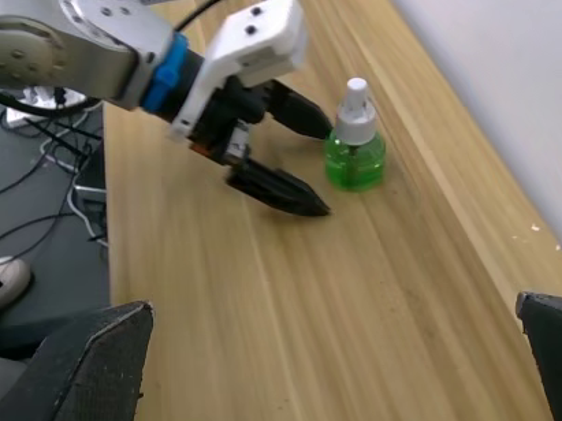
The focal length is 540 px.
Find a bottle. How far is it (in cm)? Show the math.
Position in the image: (354, 146)
Opposite edges: (354, 78), (354, 190)
Size in the image = 190 - 78 = 112 px
Real size ≈ 7.7 cm
Distance from the camera = focal length * real size / size in the image = 540 * 7.7 / 112 = 37.1 cm
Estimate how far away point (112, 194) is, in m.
0.389
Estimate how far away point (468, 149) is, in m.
0.407
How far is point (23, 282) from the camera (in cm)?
111.6
